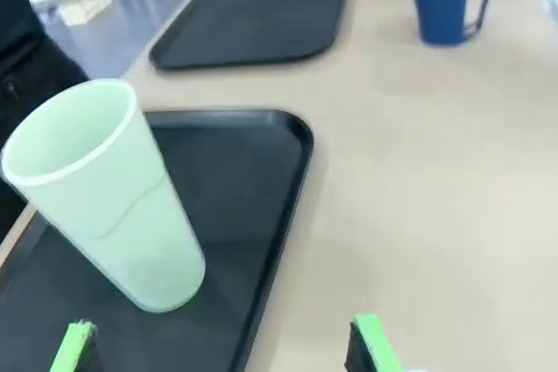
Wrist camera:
Which side should I shove the mint tumbler from, right or left, so it slides out of the frame across the closer side edge?
A: left
B: right
B
From the middle of the image, which direction, left or right, should a sideways sweep go so that it reaches the border having never met the mint tumbler?
A: left
B: right
B
